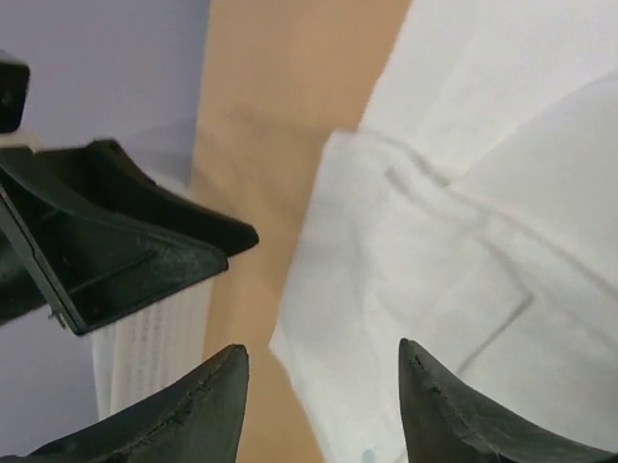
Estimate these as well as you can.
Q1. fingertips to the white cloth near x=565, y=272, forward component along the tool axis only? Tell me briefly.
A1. 31 mm more.

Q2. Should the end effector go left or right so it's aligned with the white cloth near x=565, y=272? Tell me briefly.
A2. Right, I think.

